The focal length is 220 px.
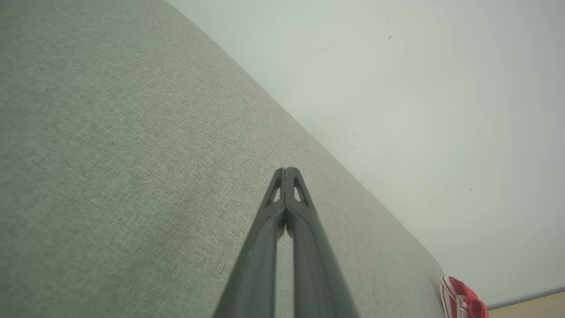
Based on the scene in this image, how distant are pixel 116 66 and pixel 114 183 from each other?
14.4 cm

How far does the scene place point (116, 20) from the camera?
263 millimetres

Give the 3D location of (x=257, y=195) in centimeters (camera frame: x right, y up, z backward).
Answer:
(-3.0, -3.2, -24.6)

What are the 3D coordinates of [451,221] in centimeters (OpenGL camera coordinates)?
(61.7, -19.6, -76.3)

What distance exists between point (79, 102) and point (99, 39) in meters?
0.111

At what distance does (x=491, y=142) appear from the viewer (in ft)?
1.938

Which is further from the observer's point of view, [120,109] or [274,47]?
[274,47]

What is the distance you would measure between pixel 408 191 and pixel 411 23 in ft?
1.621

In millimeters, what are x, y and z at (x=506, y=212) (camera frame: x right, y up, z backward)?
(783, -156, -708)

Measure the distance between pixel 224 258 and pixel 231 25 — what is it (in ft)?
1.775

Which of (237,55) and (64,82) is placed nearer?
(64,82)

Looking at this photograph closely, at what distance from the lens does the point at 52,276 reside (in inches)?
4.19

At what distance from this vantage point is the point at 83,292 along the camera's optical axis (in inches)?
4.41

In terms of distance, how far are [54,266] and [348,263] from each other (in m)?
0.306

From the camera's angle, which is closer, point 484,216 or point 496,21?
point 496,21

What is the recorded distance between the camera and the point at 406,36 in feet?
1.598

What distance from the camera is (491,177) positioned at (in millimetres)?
648

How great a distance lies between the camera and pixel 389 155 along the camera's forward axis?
0.651 meters

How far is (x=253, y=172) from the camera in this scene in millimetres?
265

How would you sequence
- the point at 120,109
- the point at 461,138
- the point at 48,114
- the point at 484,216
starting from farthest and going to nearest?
the point at 484,216 → the point at 461,138 → the point at 120,109 → the point at 48,114

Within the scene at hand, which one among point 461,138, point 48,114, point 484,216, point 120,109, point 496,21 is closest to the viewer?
point 48,114

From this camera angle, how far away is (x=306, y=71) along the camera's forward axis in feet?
1.803

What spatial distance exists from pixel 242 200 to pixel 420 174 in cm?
66.1
